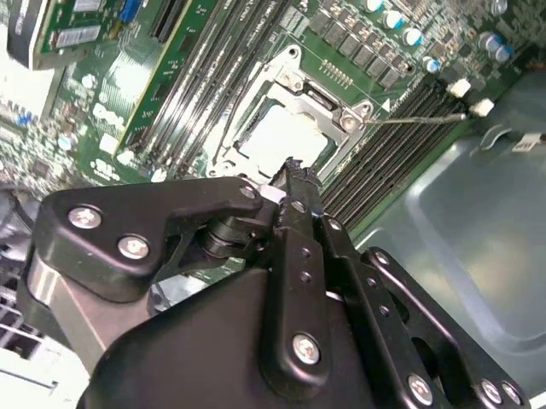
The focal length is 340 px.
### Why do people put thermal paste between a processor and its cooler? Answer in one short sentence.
It fills tiny air gaps so heat passes to the cooler more easily.

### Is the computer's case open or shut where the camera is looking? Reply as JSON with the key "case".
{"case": "open"}

### Quick one: the spot at pixel (119, 309) or the spot at pixel (457, 131), which is farther out from the camera?
I'd go with the spot at pixel (457, 131).

### Estimate how far the spot near (328, 104) lies from the spot at pixel (490, 241) in the physical scene.
About 0.115 m.

### Of the spot at pixel (527, 182) and the spot near (328, 104), which is a longer way from the camera?
The spot near (328, 104) is deeper.

### Which is closer: the spot at pixel (246, 295), the spot at pixel (490, 241)?
It looks like the spot at pixel (246, 295) is nearer.

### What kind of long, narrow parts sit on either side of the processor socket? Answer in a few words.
Dark memory slots

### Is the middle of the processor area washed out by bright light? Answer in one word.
Yes

